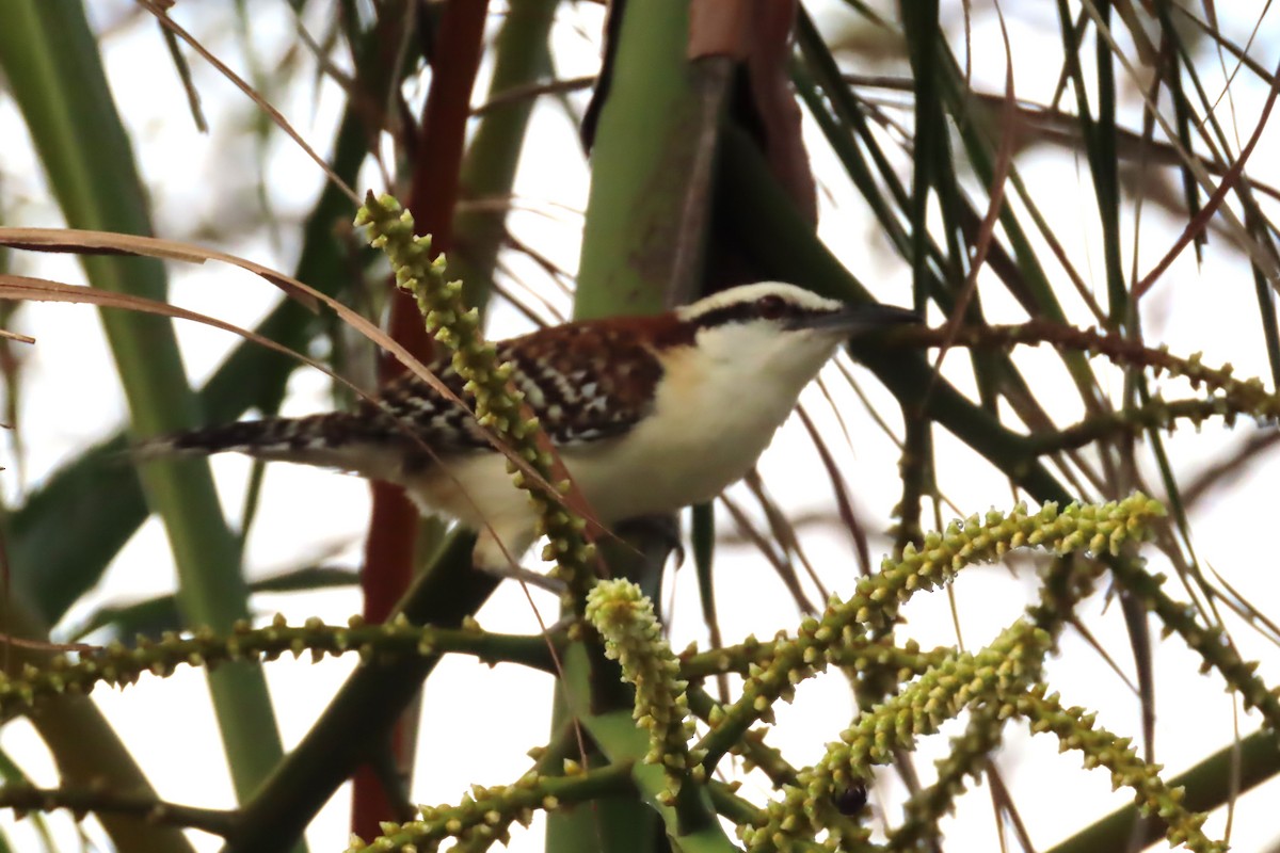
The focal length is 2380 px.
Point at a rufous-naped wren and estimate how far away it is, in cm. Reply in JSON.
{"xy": [593, 409], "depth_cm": 51.8}
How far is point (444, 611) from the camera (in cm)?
35.7
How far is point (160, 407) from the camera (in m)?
0.383
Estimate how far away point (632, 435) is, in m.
0.516
